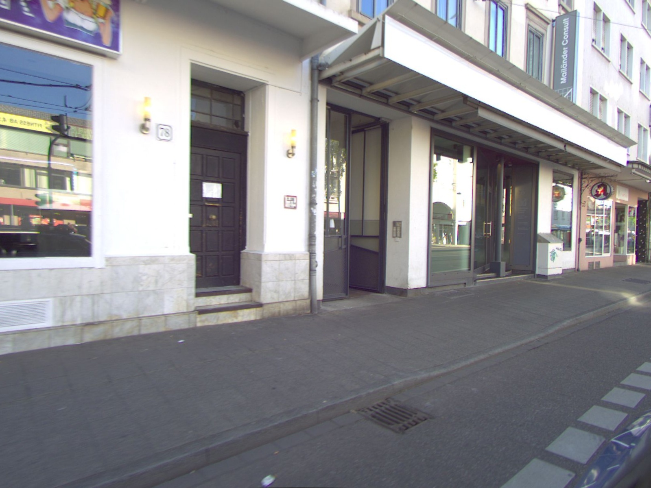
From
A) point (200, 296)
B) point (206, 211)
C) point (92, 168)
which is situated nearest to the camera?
point (92, 168)

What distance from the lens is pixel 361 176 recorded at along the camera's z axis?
9.40m

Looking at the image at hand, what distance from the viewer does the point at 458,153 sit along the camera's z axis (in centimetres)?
1190

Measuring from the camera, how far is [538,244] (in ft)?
41.5

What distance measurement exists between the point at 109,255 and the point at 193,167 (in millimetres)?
1806

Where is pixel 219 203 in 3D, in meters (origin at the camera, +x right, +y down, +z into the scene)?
(-1.60, -0.59, 5.98)

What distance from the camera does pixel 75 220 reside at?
14.2 feet

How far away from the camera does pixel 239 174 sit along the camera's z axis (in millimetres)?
6263

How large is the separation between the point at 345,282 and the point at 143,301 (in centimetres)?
546

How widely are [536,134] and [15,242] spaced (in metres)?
9.79

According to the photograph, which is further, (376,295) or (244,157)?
(376,295)

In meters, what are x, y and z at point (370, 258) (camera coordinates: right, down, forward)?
(1.00, 0.30, 9.12)

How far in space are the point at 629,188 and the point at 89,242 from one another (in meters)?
21.7

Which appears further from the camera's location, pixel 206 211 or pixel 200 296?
pixel 206 211

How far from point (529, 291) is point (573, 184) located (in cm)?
722

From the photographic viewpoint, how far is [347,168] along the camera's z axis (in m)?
7.86

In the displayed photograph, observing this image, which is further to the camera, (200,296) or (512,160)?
(512,160)

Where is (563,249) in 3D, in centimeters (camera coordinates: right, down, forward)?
(735, 16, 1304)

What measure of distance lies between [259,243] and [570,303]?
21.3 ft

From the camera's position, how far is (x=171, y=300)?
16.4 feet

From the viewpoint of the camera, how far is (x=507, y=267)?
12717mm

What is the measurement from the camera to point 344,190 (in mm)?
9621

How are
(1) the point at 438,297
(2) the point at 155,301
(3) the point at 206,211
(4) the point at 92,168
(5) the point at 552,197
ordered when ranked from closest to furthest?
(4) the point at 92,168 < (2) the point at 155,301 < (3) the point at 206,211 < (1) the point at 438,297 < (5) the point at 552,197
